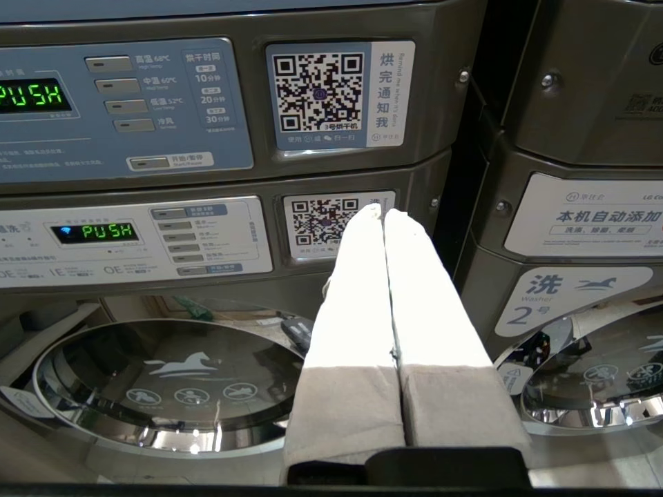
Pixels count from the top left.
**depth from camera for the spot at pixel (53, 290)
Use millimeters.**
about 464 mm

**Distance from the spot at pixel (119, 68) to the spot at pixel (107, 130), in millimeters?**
about 51 mm

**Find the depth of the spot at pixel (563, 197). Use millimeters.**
about 407 mm

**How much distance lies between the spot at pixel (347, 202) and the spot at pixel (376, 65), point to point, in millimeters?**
about 131 mm

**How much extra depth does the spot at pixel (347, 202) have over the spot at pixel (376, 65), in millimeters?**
about 99 mm

